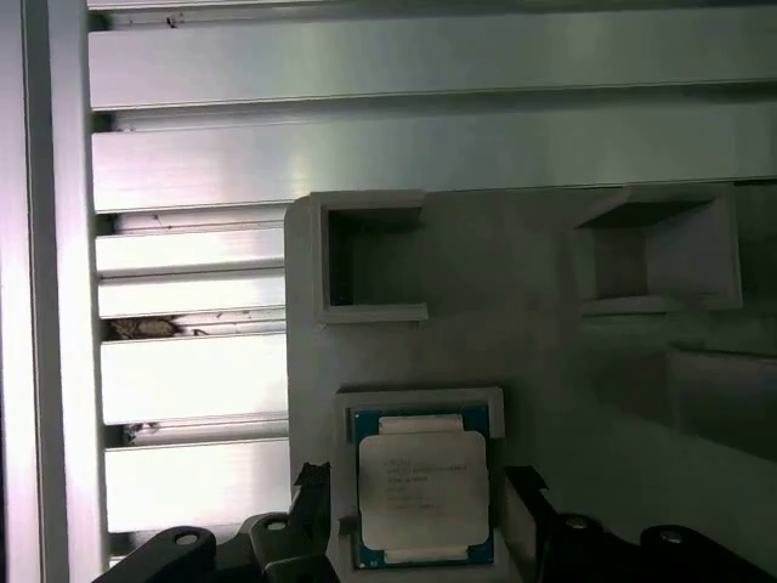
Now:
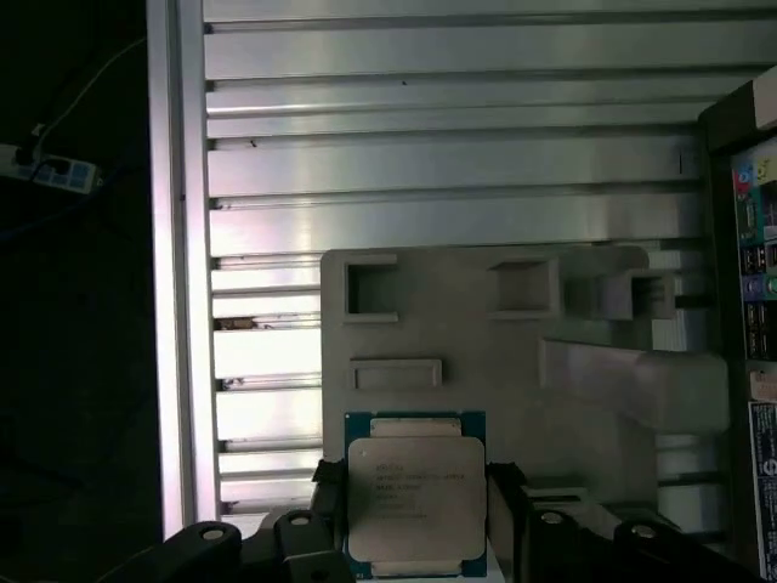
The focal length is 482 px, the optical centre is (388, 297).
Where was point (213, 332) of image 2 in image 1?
[99, 344]
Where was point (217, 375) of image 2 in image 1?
[108, 420]
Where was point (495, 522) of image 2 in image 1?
on the gripper
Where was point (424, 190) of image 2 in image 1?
[463, 96]
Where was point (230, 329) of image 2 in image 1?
[131, 338]
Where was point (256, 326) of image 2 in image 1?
[179, 331]
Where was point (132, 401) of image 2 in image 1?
hidden
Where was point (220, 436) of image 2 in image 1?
[112, 527]
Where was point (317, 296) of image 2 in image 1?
[281, 279]
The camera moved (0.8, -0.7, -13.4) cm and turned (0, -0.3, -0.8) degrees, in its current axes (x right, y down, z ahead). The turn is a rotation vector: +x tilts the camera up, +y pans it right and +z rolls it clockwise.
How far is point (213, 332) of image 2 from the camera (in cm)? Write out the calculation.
In image 1: (99, 344)
Lens distortion: small
Without the rotation = (99, 344) rotated by (0, 0.3, 0.8) degrees = (102, 340)
Disparity in x = 102 - 213 = -111 px
Pixels from centre = 102 - 388 = -286 px
Depth = (focal length × move right - pixels from centre × move ahead) / disparity = (482 × 0.8 - (-286) × (-13.4)) / (-111) = (385.6 - 3832.4) / (-111) = -3446.8 / (-111) = 31.1 cm
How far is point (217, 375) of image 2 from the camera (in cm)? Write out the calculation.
In image 1: (108, 420)
Lens distortion: small
Without the rotation = (108, 420) rotated by (0, 0.3, 0.8) degrees = (110, 416)
Disparity in x = 110 - 217 = -107 px
Pixels from centre = 110 - 388 = -278 px
Depth = (focal length × move right - pixels from centre × move ahead) / disparity = (482 × 0.8 - (-278) × (-13.4)) / (-107) = (385.6 - 3725.2) / (-107) = -3339.6 / (-107) = 31.2 cm
